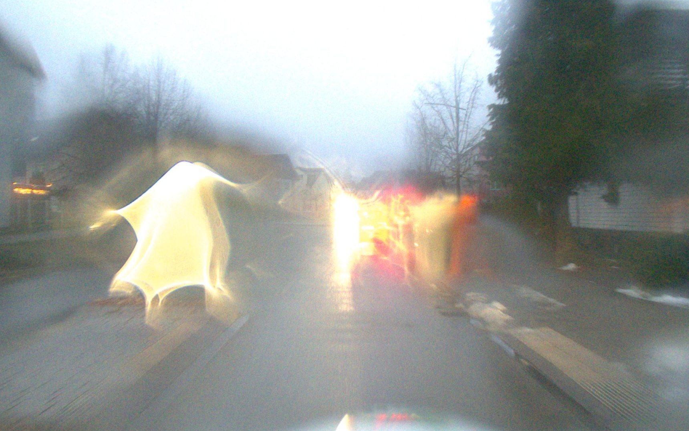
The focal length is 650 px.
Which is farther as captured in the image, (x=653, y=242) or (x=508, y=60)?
(x=508, y=60)

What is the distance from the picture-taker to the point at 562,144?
1485 cm

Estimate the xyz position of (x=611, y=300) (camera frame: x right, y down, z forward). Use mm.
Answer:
(4357, 1324, 10455)

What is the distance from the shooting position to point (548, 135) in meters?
15.1

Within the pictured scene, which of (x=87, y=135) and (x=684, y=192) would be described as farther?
(x=87, y=135)

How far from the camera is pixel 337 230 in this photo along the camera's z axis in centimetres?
2665

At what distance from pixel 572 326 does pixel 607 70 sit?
7969 mm

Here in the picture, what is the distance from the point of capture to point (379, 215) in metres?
26.6

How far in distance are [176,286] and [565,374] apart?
19.9 ft

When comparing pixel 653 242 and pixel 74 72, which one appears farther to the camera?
pixel 74 72

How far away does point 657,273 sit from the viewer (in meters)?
11.0

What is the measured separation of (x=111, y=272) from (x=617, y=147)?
1057 cm

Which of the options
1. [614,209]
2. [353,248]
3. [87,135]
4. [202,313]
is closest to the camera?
[202,313]

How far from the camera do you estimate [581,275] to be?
574 inches

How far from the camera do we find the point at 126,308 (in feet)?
31.4

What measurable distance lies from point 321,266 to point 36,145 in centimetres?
1287

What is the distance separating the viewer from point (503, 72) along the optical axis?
17.4 meters

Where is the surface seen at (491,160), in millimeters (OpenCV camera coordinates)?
(3810, -1350, 16679)

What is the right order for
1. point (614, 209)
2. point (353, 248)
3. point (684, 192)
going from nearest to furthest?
point (684, 192)
point (614, 209)
point (353, 248)

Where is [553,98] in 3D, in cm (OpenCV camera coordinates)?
(505, -269, 1555)

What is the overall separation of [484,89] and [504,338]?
37.5ft

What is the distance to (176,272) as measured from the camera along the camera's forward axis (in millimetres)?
10023

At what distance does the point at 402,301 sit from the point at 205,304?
10.9ft
